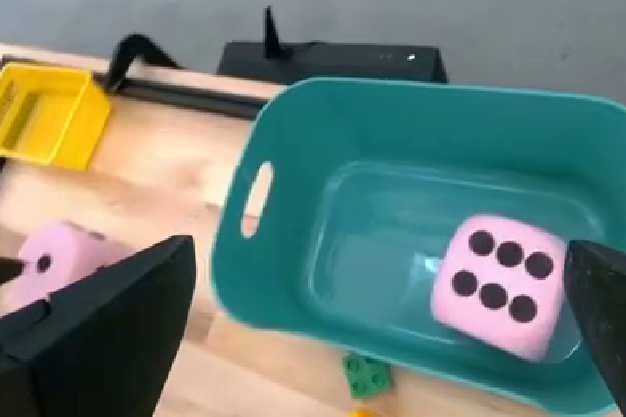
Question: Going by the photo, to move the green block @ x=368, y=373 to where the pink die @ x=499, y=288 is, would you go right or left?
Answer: right

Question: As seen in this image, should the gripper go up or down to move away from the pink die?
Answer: up

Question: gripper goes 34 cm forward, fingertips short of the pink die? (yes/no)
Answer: no

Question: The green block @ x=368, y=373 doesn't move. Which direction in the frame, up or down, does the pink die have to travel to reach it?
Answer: down

